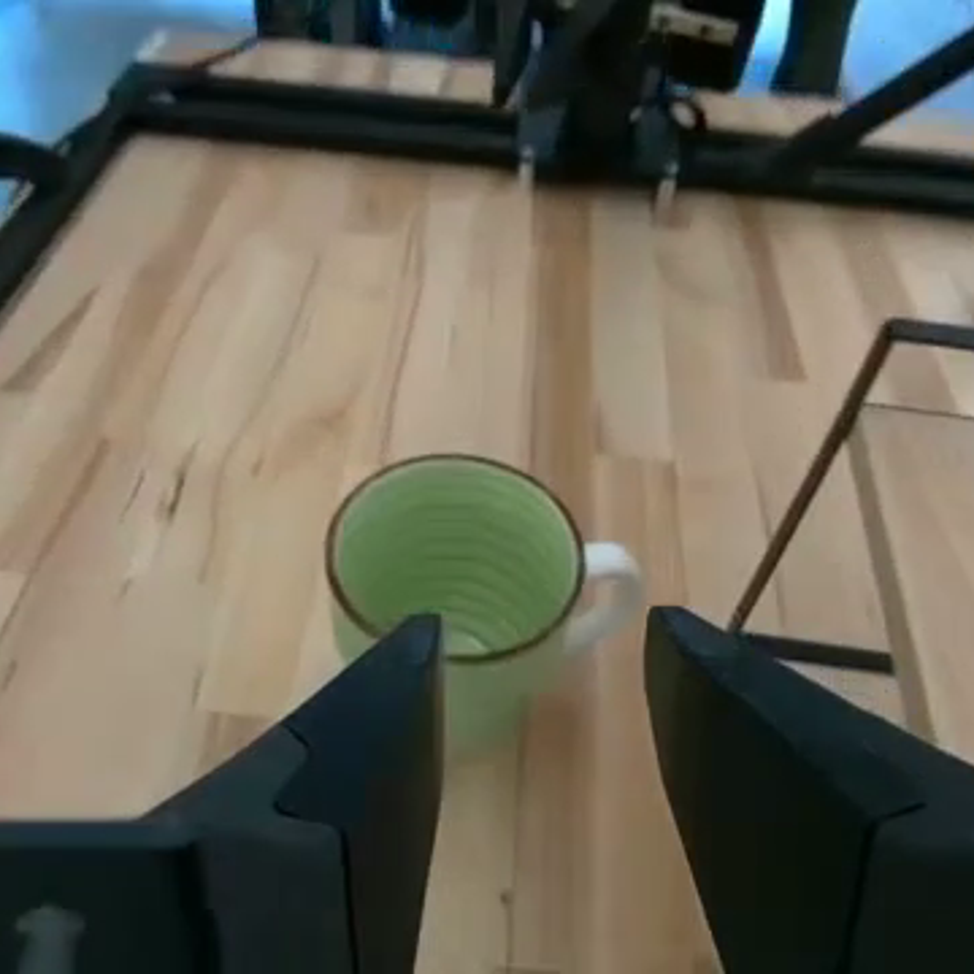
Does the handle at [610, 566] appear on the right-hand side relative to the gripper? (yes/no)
Yes
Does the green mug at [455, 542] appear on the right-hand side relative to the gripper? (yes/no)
No
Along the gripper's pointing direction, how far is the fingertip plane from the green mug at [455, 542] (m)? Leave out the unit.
0.221
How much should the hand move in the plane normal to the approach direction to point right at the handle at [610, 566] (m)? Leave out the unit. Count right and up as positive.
0.044, -0.080
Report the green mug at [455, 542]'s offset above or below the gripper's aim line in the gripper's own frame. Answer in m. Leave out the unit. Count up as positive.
-0.079
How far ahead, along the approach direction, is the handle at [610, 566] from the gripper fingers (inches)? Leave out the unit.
7.8
